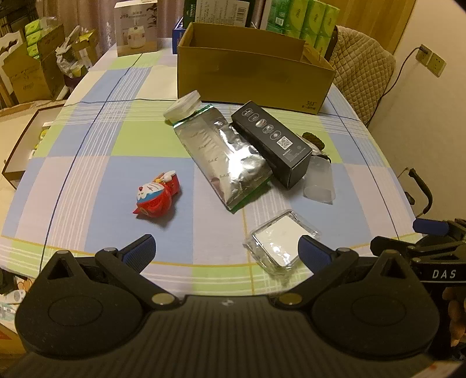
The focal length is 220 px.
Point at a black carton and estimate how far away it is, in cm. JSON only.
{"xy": [274, 142], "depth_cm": 28.4}
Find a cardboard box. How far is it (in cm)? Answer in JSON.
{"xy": [250, 78], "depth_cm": 40.2}
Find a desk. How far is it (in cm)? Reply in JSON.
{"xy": [87, 180], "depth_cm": 29.3}
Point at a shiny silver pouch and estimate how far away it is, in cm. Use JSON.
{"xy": [230, 163], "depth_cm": 30.2}
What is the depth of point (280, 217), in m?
0.27
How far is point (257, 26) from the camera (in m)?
1.26
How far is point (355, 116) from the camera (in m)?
0.53
